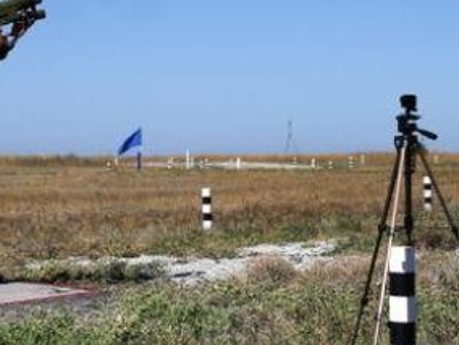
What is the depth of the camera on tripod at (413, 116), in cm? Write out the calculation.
Opposite edges: (406, 93), (432, 140)
True size ≈ 32.5 cm
Size in the image = √((432 − 406)² + (140 − 93)²) = 54 px
Focal length ≈ 1080 px
Depth = focal length × true size ÷ size in the image = 1080 × 32.5 ÷ 54 = 650.0 cm
